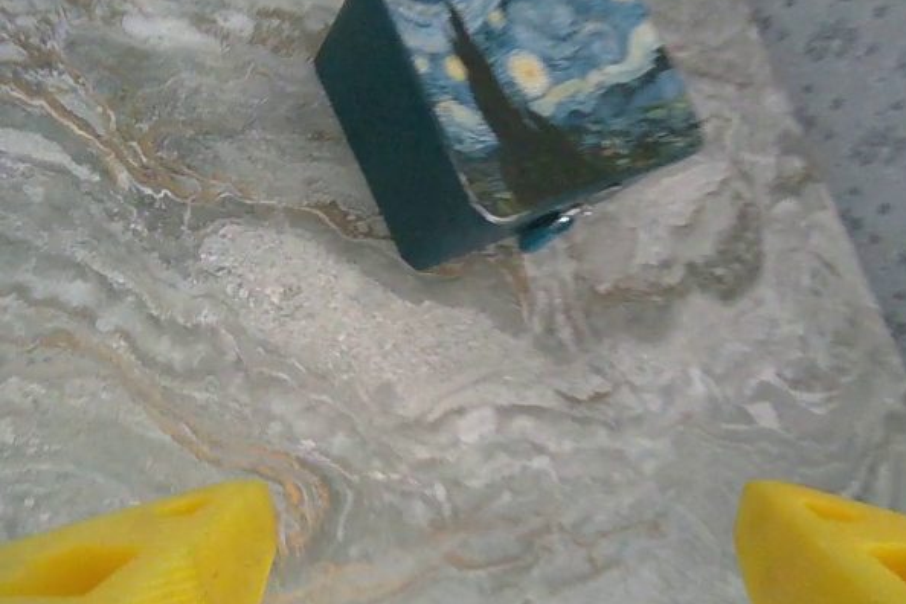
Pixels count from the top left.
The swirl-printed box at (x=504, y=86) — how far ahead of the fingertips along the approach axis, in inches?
8.1 in
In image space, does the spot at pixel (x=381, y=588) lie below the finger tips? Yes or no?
yes
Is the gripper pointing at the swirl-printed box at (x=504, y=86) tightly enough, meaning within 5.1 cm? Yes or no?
yes
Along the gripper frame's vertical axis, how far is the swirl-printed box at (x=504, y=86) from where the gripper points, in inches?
up 1.5 in
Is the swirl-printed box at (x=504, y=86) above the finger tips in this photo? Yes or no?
yes
